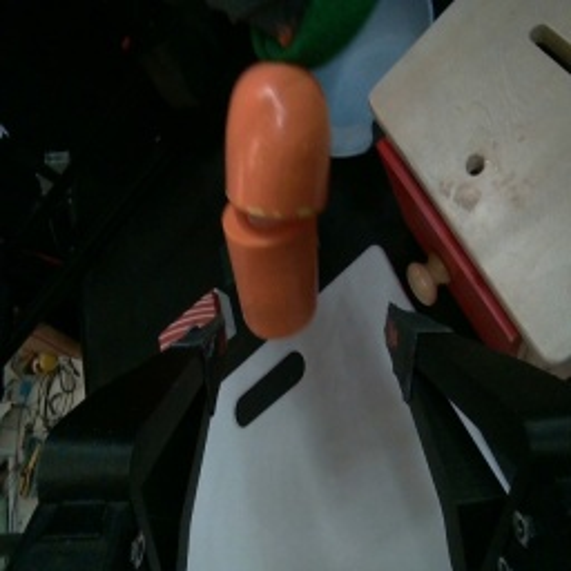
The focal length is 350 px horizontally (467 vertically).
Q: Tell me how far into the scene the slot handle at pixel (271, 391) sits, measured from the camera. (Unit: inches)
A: About 13.1 inches.
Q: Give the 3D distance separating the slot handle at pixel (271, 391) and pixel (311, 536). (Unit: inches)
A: About 3.9 inches, straight-line.
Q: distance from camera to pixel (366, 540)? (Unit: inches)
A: The depth is 10.2 inches.
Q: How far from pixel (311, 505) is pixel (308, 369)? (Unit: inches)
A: Just about 3.4 inches.
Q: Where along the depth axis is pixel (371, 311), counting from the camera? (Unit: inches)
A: The camera is 12.0 inches from pixel (371, 311).
